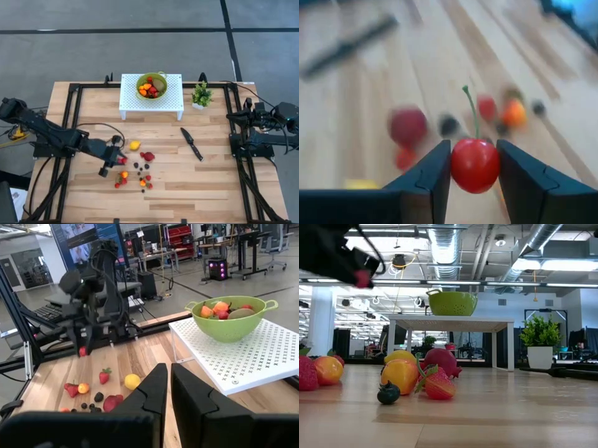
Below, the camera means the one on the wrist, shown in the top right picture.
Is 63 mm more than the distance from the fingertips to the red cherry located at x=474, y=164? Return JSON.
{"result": true}
